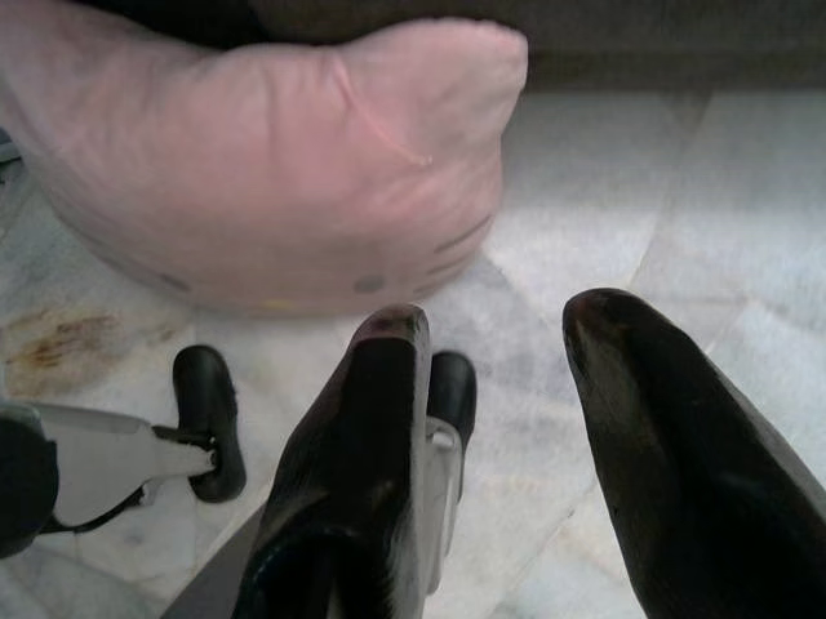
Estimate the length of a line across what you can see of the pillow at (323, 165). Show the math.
True size ≈ 38.1 cm
Endpoints: (16, 145), (501, 177)
Size in the image = √((501 − 16)² + (177 − 145)²) = 486 px
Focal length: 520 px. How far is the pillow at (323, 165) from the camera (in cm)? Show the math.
Distance from the camera = focal length × true size ÷ size in the image = 520 × 38.1 ÷ 486 = 40.8 cm
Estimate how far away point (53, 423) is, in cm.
35.0
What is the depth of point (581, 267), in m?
0.636
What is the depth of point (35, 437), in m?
0.331
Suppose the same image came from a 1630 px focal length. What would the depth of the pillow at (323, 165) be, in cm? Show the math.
Distance from the camera = focal length × true size ÷ size in the image = 1630 × 38.1 ÷ 486 = 127.8 cm
